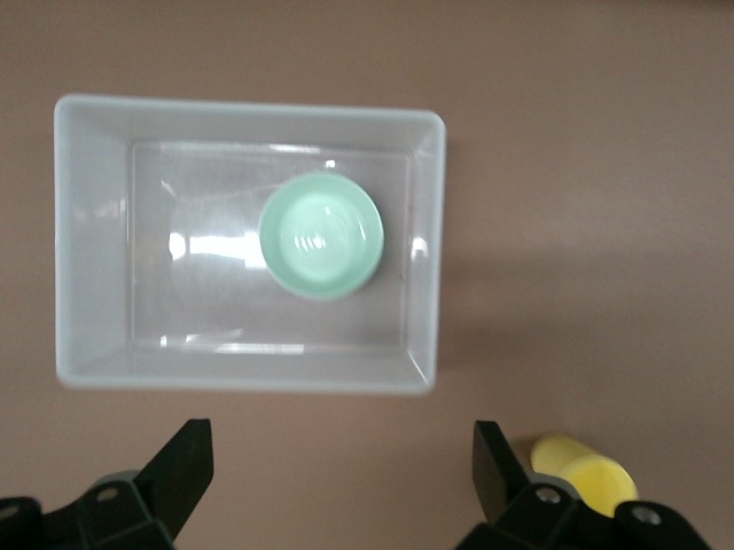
Estimate the camera's range to pixel (256, 120). Use centimeters.

38.0 cm

Pixel (711, 117) — depth? Use centimeters.

48.3 cm

From this vantage point, how far off is pixel (507, 243)? Use centimeters.

47.8 cm

what is distance between pixel (711, 117) and pixel (507, 243)
Use centimeters.

26.6 cm

